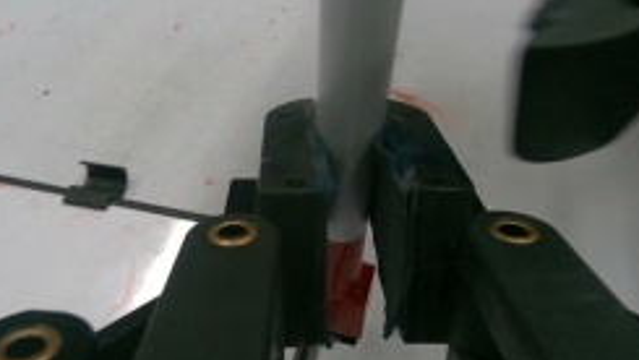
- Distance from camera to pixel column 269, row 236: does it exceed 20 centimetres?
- no
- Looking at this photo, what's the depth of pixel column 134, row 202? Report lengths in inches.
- Roughly 7.9 inches from the viewpoint.
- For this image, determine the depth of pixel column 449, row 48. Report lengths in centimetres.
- Close to 26.9 centimetres.
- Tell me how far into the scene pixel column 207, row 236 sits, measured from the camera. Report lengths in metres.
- It's roughly 0.076 metres from the lens.
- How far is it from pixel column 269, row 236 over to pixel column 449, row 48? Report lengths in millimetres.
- My estimate is 217 millimetres.
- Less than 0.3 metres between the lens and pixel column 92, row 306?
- yes
